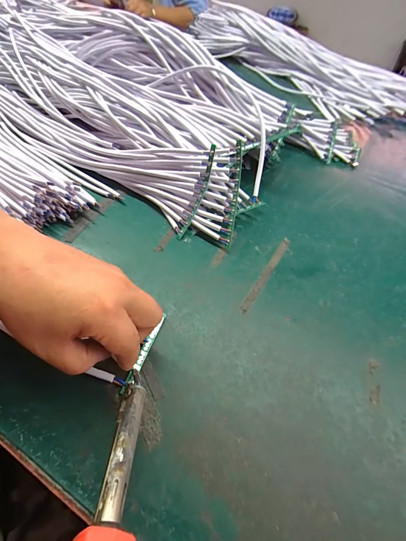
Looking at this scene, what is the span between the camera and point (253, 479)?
0.196m

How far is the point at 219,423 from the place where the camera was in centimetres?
21.6

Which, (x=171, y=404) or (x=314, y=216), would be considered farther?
(x=314, y=216)

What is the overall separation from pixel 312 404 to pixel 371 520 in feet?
0.256

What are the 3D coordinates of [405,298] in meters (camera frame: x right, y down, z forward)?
(0.237, 0.033, 0.316)

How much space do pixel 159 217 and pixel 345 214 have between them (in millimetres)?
282

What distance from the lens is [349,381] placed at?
0.815 ft

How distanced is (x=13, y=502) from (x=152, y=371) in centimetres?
22.7

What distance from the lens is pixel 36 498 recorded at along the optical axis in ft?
0.971

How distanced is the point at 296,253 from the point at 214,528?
0.279 meters

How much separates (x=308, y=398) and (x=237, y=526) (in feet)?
0.353

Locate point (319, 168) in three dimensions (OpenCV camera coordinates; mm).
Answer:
(213, -186, 492)

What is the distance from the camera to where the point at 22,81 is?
49.2 centimetres

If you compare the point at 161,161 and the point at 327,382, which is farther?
the point at 161,161

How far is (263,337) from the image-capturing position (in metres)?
0.267

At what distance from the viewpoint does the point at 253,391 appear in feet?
0.770

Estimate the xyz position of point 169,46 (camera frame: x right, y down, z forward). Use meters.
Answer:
(-0.056, -0.380, 0.456)

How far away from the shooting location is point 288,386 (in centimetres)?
24.1

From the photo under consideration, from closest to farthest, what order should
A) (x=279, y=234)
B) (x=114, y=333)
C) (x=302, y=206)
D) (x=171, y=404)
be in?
(x=114, y=333), (x=171, y=404), (x=279, y=234), (x=302, y=206)

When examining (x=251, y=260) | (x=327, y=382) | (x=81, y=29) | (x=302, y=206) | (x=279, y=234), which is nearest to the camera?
(x=327, y=382)

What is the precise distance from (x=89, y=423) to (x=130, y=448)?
62 mm

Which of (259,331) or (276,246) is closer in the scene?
(259,331)

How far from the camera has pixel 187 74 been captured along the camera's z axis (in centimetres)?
43.8
